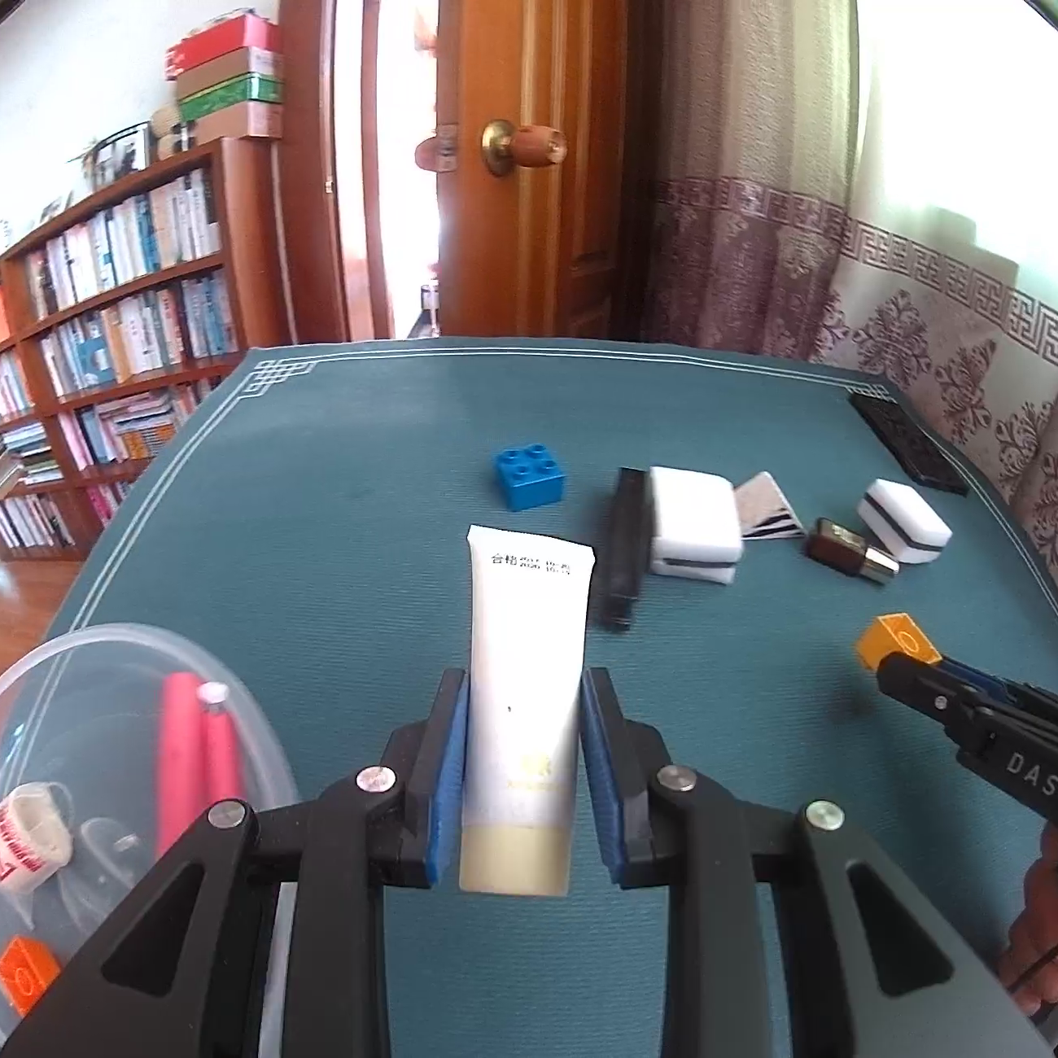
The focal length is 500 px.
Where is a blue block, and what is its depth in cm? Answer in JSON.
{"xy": [531, 479], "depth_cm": 27.1}
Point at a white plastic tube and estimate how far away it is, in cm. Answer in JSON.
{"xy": [531, 582], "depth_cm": 12.7}
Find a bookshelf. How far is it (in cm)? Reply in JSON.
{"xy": [241, 207], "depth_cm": 70.7}
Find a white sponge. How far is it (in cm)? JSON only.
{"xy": [915, 534], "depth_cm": 22.6}
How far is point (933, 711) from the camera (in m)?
0.132
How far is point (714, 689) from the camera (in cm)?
20.2
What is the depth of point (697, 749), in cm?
18.3
